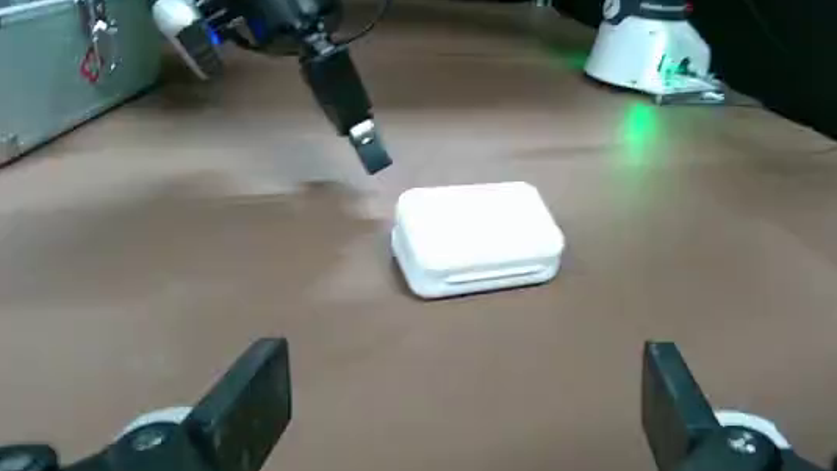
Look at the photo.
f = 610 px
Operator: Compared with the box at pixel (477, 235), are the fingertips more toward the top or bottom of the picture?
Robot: Bottom.
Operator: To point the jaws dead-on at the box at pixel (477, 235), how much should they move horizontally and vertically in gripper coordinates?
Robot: Left 1.2 centimetres, down 3.7 centimetres.
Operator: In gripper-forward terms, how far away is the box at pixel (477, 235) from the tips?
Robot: 25.0 centimetres.
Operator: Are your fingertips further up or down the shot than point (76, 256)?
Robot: Down.
